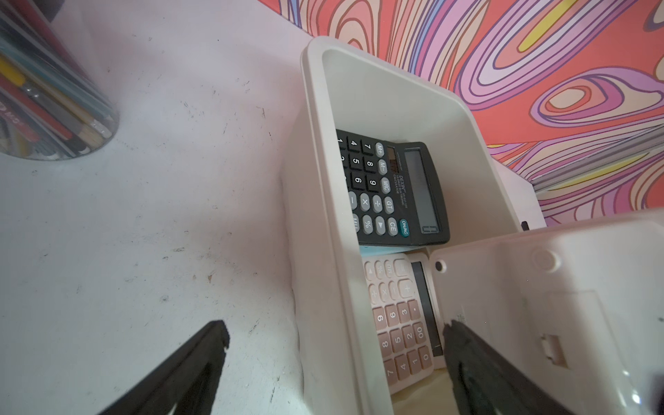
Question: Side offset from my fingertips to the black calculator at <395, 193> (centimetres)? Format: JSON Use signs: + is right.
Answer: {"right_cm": 6.6}

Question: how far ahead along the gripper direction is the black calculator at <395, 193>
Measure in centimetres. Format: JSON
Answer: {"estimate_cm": 16.4}

